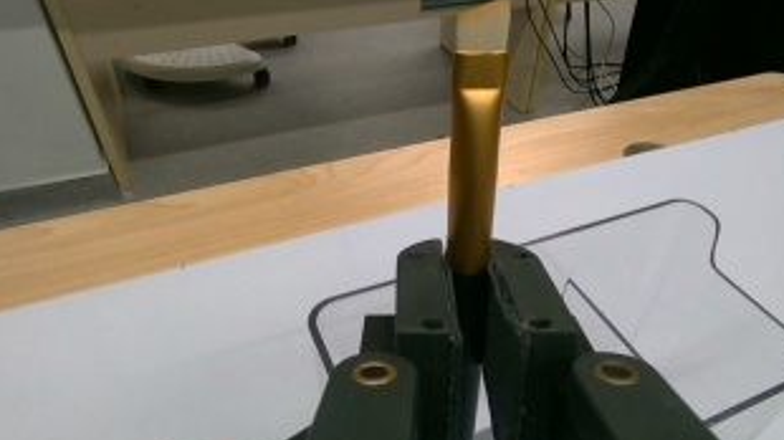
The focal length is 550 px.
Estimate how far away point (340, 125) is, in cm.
156.5
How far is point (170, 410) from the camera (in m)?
0.23
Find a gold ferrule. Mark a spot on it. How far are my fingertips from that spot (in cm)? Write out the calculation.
Where the fingertips would meet: pixel (454, 291), depth ~ 11.4 cm
Gold ferrule: pixel (479, 72), depth ~ 8.8 cm
Ahead = object depth - fingertip depth = 8.8 - 11.4 = -2.6 cm
Right of the fingertips ~ 0.2 cm
Down from the fingertips ~ -3.7 cm
Total distance = sqrt(ahead**2 + right**2 + down**2) = sqrt((-2.6)**2 + 0.2**2 + (-3.7)**2) = 4.5 cm
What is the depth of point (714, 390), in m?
0.17
